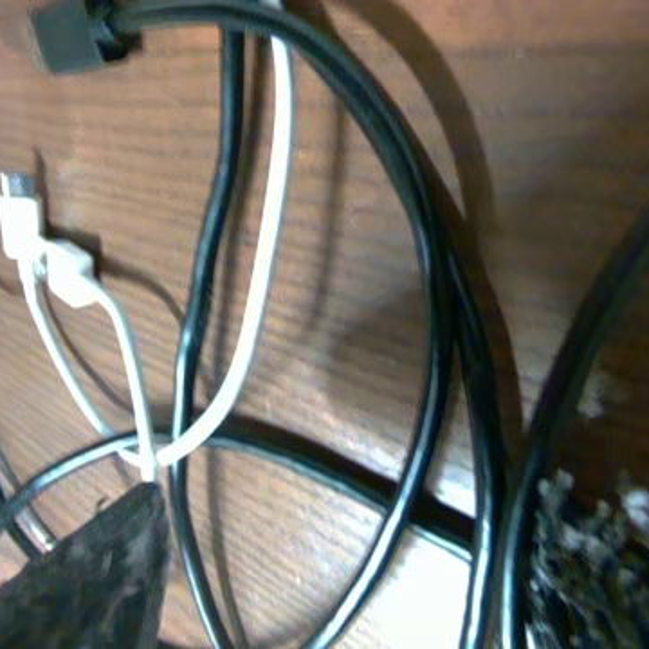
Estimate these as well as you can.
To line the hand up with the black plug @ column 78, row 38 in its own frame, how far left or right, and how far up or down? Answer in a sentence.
The in-plane displacement from the gripper axis to the black plug @ column 78, row 38 amounts to 5.4 cm left and 7.5 cm up.

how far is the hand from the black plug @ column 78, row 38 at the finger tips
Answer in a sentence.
The black plug @ column 78, row 38 is located 11.1 cm from the end effector's fingertips.

